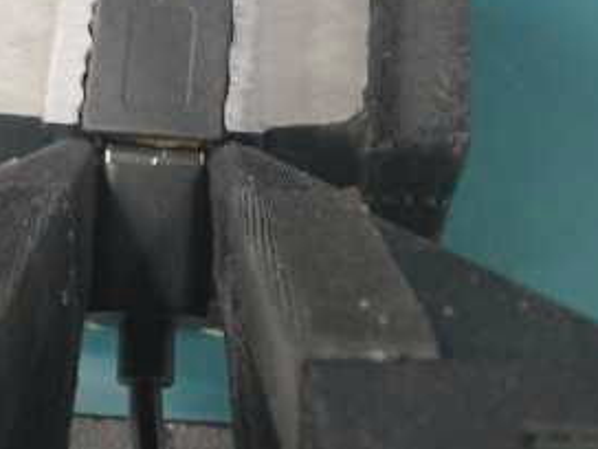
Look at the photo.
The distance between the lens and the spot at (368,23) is 19.0 centimetres.
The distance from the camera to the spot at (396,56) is 19.5 centimetres.
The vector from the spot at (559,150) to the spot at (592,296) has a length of 2.8 centimetres.
